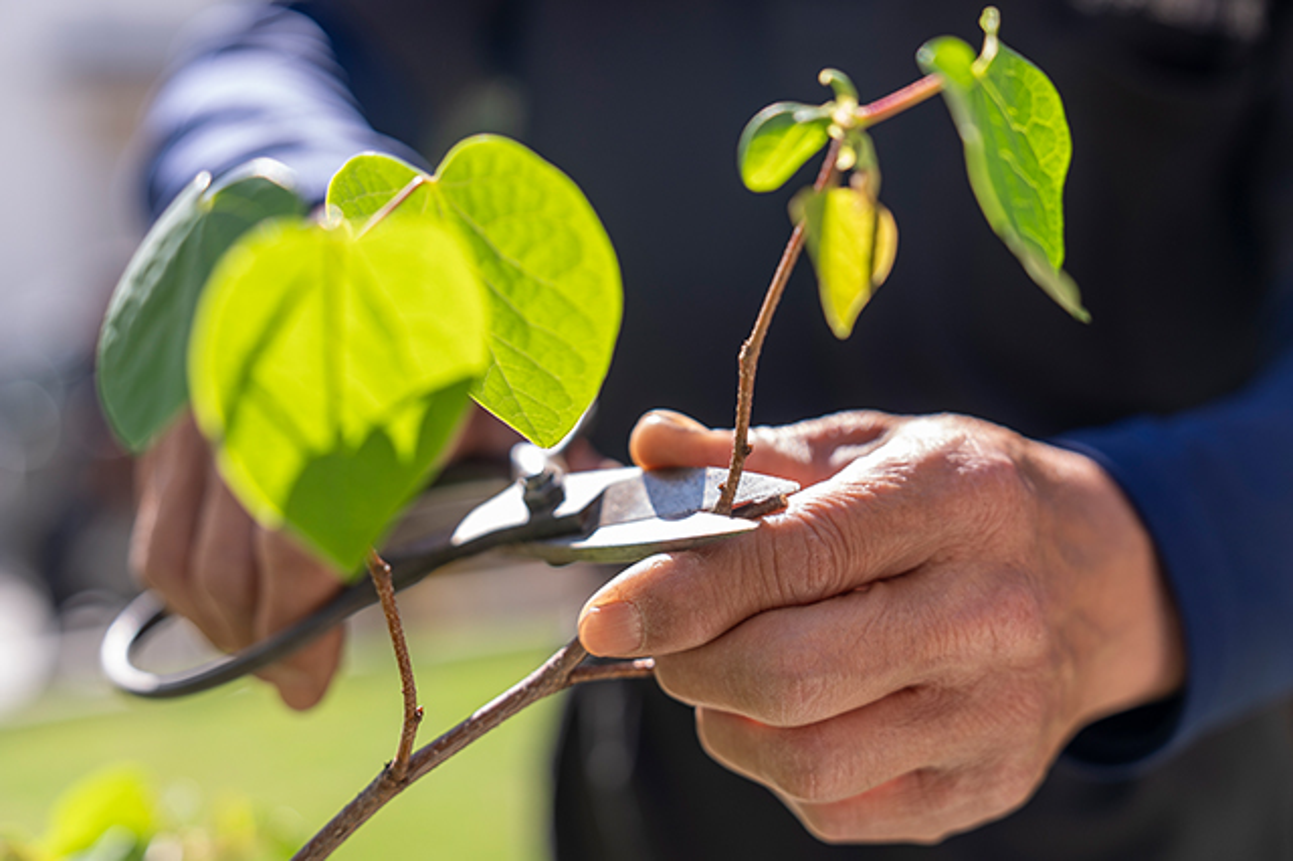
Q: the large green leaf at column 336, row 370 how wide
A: Around 58 millimetres, I'd say.
